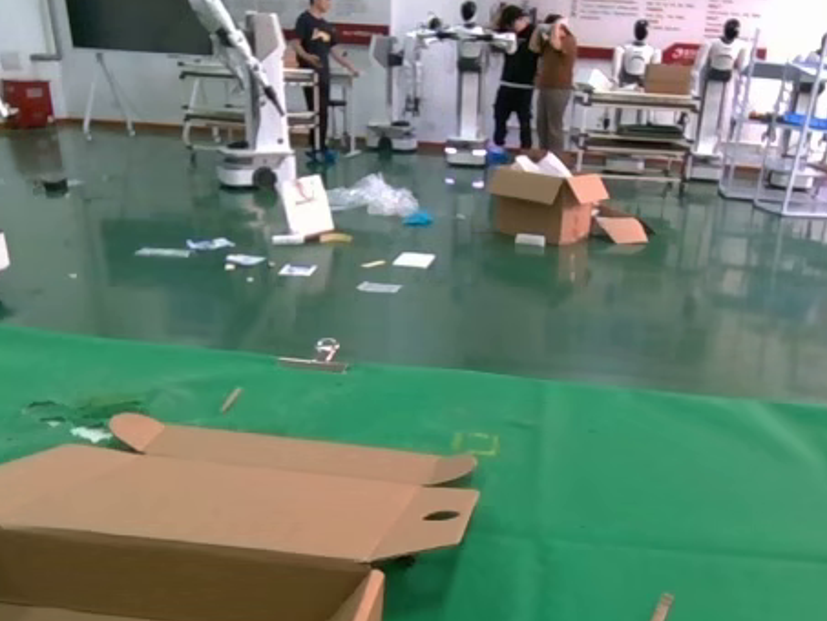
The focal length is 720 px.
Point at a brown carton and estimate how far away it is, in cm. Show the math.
Position in the image: (543, 205)
Opposite edges: (493, 203), (592, 211)
Apparent size = √((592 − 493)² + (211 − 203)²) = 99 px
Real size ≈ 59.6 cm
Distance = focal length × real size ÷ apparent size = 720 × 59.6 ÷ 99 = 433.5 cm
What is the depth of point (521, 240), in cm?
418.4
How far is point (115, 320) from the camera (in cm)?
283.2
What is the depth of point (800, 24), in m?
5.358
